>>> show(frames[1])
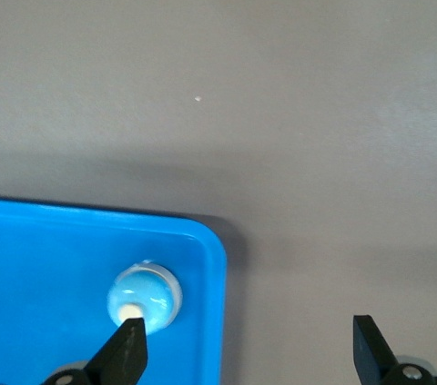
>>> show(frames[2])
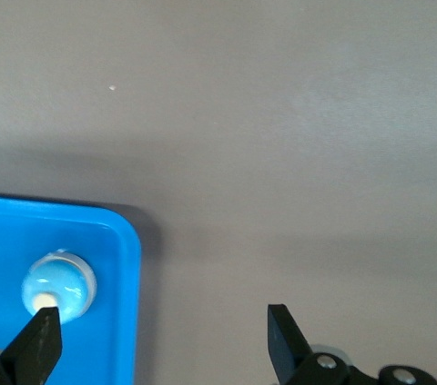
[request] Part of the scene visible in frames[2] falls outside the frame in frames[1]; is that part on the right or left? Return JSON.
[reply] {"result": "right"}
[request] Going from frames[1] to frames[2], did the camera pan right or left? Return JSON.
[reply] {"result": "right"}
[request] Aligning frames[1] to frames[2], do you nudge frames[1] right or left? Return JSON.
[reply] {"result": "left"}
